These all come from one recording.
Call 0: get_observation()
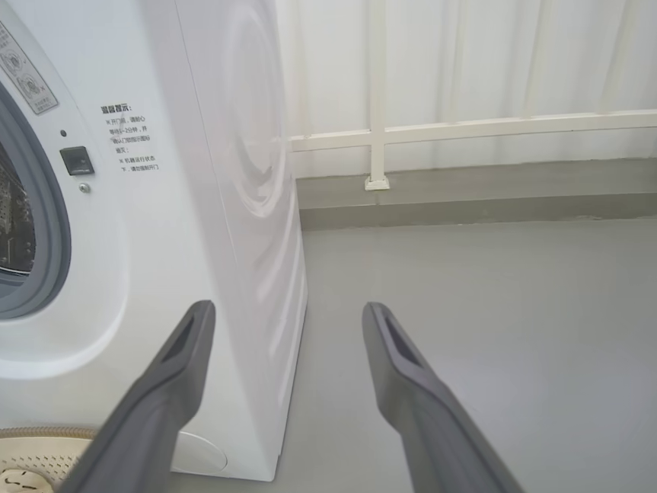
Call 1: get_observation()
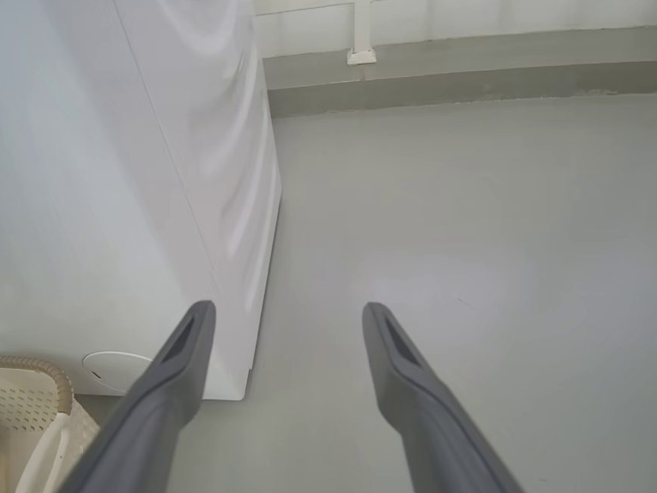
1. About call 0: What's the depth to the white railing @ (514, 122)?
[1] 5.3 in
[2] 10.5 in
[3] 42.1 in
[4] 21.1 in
3
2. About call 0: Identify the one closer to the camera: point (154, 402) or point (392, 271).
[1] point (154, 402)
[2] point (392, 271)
1
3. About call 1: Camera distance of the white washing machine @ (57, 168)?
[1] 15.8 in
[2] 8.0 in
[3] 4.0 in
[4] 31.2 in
2
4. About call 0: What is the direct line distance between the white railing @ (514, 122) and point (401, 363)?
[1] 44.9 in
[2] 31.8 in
1
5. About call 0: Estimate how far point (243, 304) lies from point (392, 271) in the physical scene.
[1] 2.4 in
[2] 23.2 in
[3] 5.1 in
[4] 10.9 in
2
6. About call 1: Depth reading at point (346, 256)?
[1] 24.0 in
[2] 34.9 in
1
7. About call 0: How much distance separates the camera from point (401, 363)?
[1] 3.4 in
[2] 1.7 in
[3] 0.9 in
1
